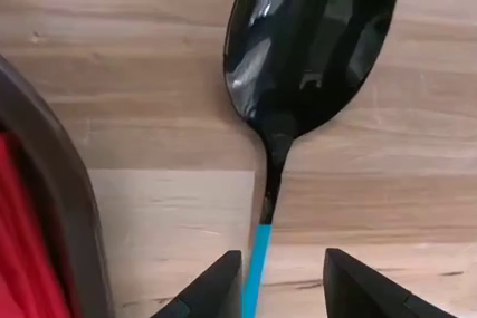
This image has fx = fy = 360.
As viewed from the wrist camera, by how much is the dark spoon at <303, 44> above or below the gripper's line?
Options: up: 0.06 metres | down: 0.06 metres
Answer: up: 0.06 metres
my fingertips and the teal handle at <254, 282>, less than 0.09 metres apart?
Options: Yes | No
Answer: Yes
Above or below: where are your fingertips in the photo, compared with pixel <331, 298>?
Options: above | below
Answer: above
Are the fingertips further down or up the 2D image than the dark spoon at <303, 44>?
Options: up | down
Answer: down
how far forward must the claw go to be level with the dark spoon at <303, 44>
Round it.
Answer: 0.01 metres
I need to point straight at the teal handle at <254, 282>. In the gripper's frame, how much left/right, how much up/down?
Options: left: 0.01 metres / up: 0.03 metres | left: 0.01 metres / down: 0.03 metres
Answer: left: 0.01 metres / down: 0.03 metres
